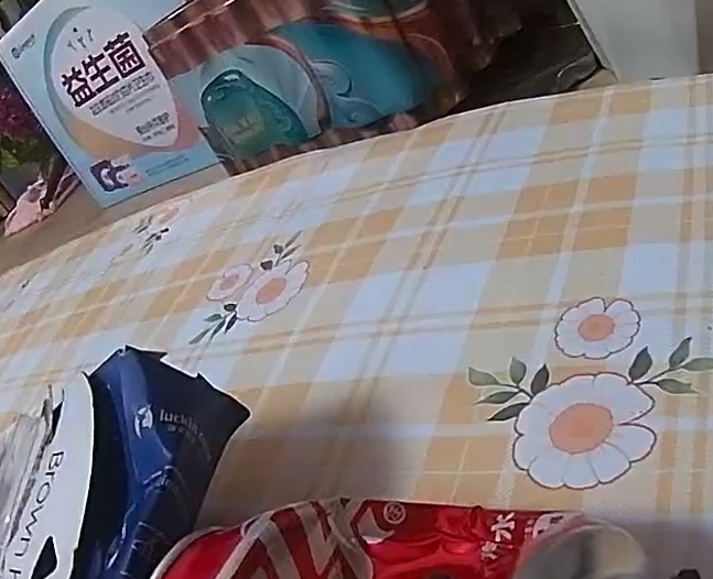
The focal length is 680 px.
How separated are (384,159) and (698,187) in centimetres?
17.7

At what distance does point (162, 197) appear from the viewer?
635 mm

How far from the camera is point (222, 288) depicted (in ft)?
1.11

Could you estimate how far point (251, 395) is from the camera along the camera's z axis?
0.842ft

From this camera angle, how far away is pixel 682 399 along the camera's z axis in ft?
0.53

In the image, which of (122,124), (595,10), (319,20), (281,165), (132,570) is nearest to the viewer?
(132,570)

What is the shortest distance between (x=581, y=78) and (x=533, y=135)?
0.414ft

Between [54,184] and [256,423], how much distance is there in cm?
84.0

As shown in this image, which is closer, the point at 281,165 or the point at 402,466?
the point at 402,466

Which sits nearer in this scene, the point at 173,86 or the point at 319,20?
the point at 319,20

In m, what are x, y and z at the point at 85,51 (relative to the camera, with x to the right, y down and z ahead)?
(-0.267, -0.228, 0.579)

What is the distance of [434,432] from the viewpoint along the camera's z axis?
196 mm

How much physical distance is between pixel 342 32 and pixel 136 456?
0.962 ft

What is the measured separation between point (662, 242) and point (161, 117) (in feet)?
1.66

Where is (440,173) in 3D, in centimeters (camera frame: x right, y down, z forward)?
(3.8, -5.5, 32.1)

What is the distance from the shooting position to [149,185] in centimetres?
67.1

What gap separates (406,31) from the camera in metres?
0.38

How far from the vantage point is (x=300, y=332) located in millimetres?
272

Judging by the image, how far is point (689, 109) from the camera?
273 millimetres

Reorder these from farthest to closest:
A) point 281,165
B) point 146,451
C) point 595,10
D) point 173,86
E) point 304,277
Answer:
point 173,86, point 281,165, point 595,10, point 304,277, point 146,451

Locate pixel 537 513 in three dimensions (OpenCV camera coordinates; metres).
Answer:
(0.036, 0.046, 0.130)

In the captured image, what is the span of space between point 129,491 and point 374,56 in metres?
0.30

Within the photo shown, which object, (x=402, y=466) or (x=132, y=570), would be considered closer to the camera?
(x=132, y=570)
